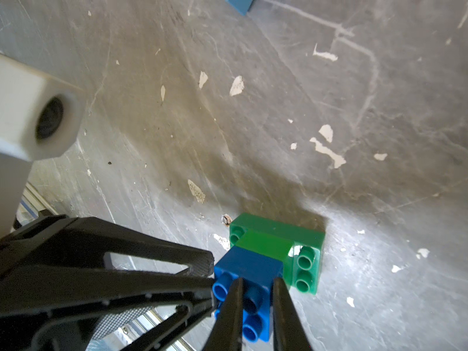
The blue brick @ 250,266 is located 1.0 cm from the end effector's fingertips.
